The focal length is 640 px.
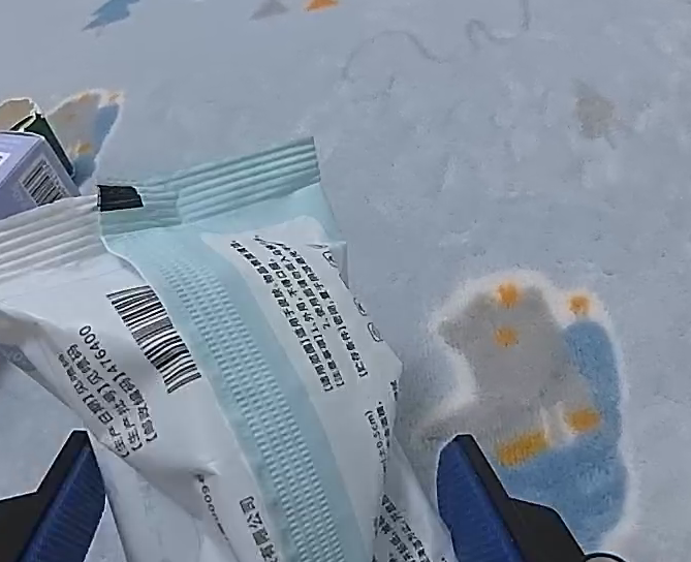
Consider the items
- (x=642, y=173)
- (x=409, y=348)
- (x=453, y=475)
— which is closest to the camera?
(x=453, y=475)

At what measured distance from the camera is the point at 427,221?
0.654ft

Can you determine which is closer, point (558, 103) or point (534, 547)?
point (534, 547)

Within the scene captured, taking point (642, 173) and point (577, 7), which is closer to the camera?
point (642, 173)

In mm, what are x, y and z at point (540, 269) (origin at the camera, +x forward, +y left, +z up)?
(181, -58, 3)

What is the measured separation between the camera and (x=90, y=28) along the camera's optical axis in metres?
0.338

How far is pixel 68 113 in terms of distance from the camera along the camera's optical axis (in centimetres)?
28.2

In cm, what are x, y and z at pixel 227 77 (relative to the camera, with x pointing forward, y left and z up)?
(27.0, 5.1, 9.1)

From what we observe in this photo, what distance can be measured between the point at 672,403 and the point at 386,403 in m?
0.092

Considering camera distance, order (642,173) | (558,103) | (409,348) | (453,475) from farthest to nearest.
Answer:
(558,103)
(642,173)
(409,348)
(453,475)

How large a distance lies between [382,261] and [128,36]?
22.3 centimetres

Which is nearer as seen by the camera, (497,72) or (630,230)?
(630,230)

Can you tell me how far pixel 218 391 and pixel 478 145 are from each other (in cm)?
15.8

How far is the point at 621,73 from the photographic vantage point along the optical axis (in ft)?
0.749

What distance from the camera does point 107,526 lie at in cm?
15.2

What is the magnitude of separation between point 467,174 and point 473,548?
0.461ft

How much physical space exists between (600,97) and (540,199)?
0.062 meters

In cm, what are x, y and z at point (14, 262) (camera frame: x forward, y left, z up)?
(9.3, 5.3, 0.3)

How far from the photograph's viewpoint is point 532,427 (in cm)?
15.3

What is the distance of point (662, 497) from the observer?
134mm

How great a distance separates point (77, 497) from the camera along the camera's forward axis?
0.091 meters

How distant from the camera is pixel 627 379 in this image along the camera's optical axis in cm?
15.5

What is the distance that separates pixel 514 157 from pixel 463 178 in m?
0.021
